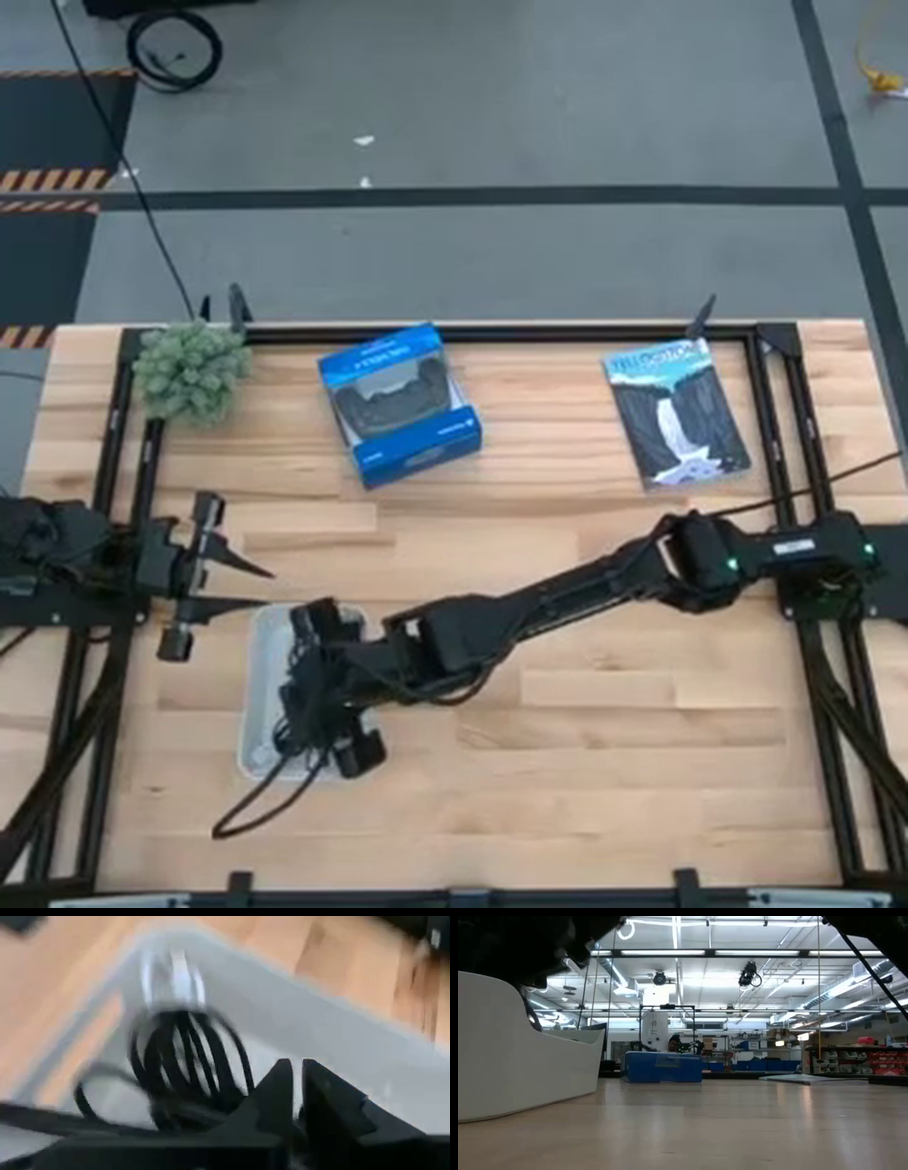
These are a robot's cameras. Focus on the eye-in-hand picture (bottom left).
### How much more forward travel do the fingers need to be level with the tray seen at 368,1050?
116 mm

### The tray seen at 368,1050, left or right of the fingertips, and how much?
63 mm right

